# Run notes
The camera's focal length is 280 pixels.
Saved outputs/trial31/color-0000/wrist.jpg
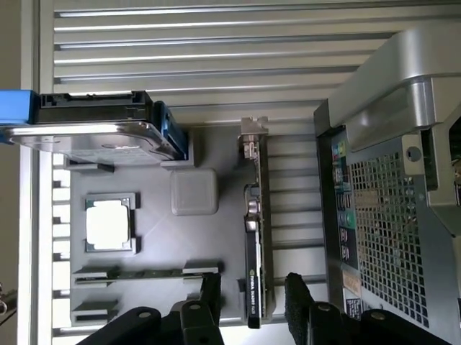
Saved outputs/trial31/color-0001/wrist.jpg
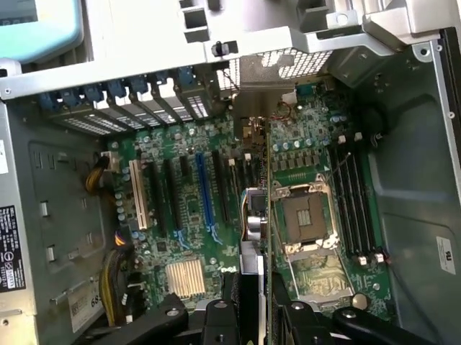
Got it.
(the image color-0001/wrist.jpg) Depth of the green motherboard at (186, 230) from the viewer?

14.1 inches

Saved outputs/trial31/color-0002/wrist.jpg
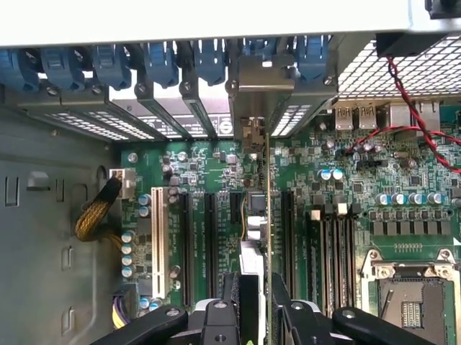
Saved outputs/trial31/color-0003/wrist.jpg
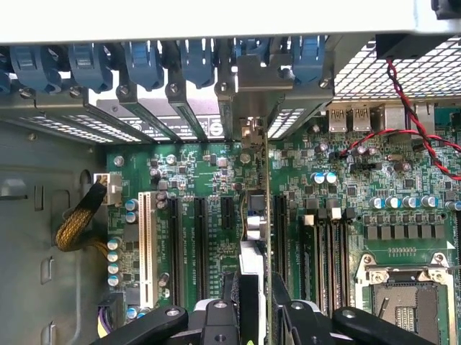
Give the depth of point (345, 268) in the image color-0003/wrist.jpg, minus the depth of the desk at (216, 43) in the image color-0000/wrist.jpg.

-4.5 inches

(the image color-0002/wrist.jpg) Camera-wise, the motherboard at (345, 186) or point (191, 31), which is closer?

point (191, 31)

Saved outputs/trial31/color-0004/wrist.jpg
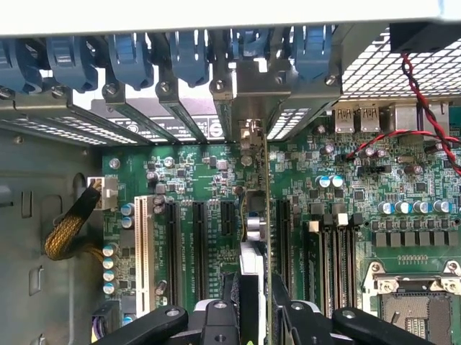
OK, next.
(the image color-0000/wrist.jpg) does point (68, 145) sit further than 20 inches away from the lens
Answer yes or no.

no

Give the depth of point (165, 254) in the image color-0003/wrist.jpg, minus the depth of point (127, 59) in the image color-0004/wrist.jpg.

5.2 inches

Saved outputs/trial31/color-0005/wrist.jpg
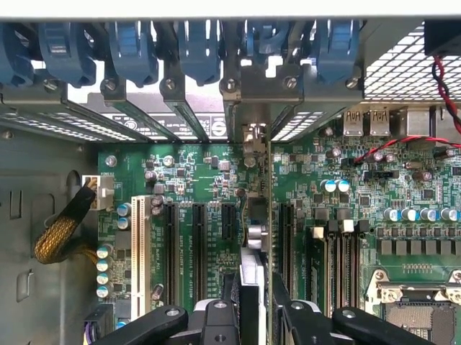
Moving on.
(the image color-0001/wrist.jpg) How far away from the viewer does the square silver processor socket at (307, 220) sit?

13.9 inches

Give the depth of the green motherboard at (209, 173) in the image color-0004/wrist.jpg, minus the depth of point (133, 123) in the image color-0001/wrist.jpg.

-4.6 inches

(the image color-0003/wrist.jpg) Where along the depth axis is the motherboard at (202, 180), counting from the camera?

8.9 inches

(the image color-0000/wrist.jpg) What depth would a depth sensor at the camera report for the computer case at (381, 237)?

8.6 inches

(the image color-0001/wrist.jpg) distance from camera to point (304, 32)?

14.7 inches

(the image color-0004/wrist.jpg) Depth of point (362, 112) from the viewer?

7.7 inches

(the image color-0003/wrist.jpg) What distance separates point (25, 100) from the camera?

4.5 inches

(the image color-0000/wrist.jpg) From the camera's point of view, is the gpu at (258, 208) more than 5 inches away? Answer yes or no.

yes

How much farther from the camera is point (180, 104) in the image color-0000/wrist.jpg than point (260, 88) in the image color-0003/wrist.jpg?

8.5 inches

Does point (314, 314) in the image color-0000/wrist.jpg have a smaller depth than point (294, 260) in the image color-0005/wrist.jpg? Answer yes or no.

yes

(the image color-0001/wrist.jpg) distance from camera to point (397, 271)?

12.8 inches

